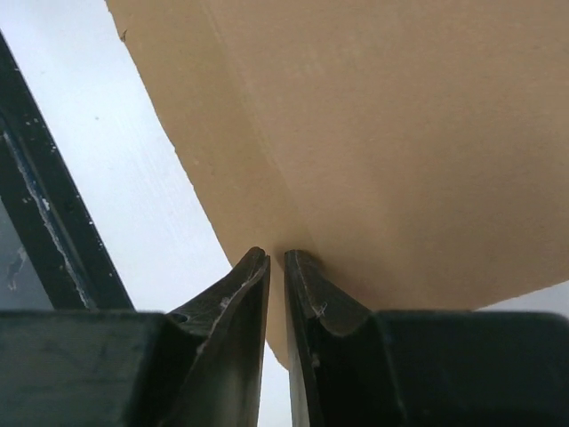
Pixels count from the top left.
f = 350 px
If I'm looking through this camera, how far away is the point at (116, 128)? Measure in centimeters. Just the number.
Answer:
32.0
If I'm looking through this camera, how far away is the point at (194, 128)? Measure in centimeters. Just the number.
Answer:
19.3
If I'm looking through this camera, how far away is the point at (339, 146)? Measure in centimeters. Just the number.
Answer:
15.9
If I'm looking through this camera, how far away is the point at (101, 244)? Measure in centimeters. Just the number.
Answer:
36.6
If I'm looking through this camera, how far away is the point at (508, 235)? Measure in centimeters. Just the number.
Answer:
15.0
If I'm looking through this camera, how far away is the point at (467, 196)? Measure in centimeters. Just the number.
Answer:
15.0
